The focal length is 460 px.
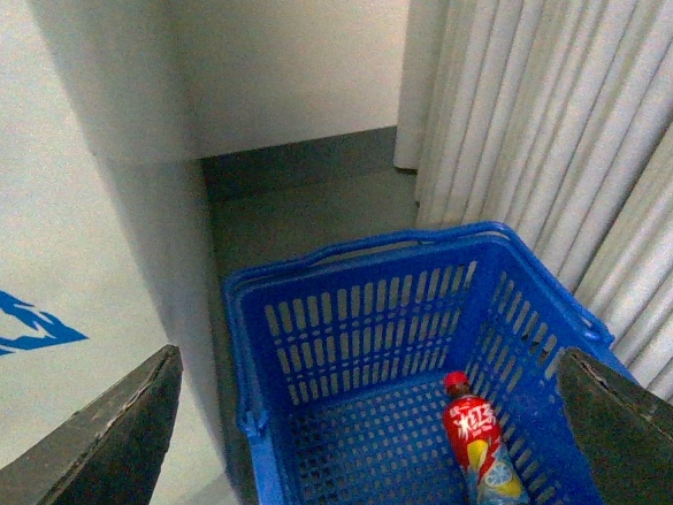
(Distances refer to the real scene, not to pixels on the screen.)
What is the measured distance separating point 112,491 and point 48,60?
5.72 inches

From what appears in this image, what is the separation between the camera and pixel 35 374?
0.783ft

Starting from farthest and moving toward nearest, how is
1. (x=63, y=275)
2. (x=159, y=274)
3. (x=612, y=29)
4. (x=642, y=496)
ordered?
(x=612, y=29) > (x=159, y=274) > (x=63, y=275) > (x=642, y=496)

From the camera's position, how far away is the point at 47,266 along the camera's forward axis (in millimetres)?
201

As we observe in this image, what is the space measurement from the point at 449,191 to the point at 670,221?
0.38 metres

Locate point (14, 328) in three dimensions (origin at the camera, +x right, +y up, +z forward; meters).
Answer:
(-0.155, -0.037, 0.215)

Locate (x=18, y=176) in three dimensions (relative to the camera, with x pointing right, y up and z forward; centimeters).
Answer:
(-12.1, 2.9, 17.2)

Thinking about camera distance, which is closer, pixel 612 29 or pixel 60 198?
pixel 60 198

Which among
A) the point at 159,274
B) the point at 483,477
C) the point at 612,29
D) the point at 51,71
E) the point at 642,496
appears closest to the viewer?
the point at 642,496

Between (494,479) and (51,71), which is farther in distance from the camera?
(494,479)

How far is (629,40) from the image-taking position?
0.40 metres

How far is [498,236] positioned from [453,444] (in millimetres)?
259

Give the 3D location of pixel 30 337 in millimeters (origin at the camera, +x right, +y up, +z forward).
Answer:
(-152, -42, 222)

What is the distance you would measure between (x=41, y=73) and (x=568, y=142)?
1.586ft

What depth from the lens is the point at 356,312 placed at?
21.51 inches

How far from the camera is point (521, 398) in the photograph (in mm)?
524

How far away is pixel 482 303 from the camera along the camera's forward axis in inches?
22.17

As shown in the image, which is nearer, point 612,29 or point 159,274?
point 159,274

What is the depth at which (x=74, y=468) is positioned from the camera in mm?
64

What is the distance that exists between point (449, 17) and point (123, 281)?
2.079ft

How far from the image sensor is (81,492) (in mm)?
65

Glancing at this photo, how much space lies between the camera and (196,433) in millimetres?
325

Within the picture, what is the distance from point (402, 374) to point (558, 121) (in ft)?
1.23
